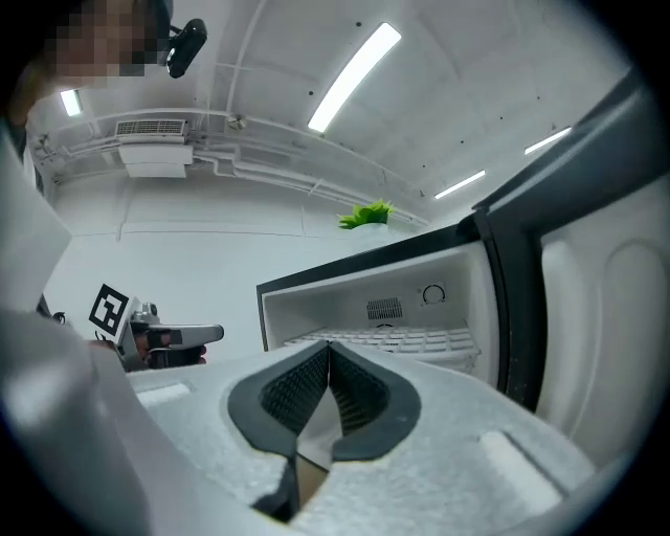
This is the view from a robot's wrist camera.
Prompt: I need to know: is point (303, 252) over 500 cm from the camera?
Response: no

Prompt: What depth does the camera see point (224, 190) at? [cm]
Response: 198.2 cm

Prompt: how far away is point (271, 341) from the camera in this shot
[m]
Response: 0.310 m

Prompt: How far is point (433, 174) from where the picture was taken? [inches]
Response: 133.6 in

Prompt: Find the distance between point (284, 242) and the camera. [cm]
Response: 231.1 cm

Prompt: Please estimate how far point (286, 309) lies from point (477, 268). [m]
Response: 0.363 m

